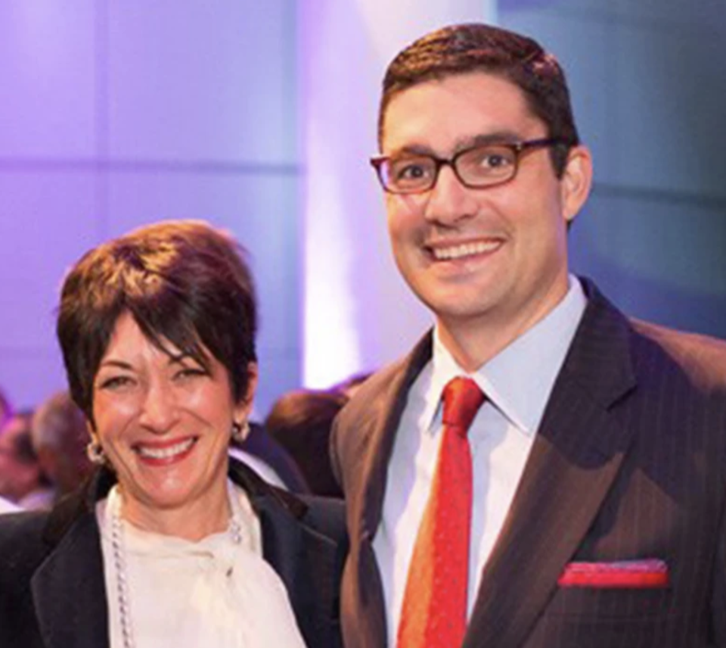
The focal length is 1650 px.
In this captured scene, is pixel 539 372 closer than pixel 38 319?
Yes

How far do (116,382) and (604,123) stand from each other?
3.35m

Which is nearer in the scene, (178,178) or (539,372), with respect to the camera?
(539,372)

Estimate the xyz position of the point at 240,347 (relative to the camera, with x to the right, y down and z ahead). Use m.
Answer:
(-0.21, 0.04, 2.80)

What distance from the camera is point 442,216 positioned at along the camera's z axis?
8.14 feet

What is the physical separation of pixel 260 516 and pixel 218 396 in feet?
0.85

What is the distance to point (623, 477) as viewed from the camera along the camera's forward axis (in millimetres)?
2361

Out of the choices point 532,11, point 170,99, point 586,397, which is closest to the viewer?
point 586,397

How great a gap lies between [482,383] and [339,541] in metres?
0.53

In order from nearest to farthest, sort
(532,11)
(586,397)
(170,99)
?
(586,397) < (532,11) < (170,99)

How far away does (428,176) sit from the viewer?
2516 mm

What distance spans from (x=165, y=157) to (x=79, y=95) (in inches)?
22.8

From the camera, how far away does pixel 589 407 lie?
2422 mm

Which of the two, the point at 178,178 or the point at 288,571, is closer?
the point at 288,571

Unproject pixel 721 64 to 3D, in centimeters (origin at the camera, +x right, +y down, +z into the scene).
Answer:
(124, -90, 571)

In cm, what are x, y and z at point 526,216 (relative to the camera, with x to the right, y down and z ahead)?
(25, -16, 249)

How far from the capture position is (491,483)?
8.09ft

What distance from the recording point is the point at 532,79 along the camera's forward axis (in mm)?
2525

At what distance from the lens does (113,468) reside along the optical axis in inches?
113

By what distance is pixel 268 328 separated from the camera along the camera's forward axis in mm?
9211

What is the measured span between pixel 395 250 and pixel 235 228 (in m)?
6.55

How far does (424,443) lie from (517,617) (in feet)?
1.24

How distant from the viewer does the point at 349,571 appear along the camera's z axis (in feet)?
8.77
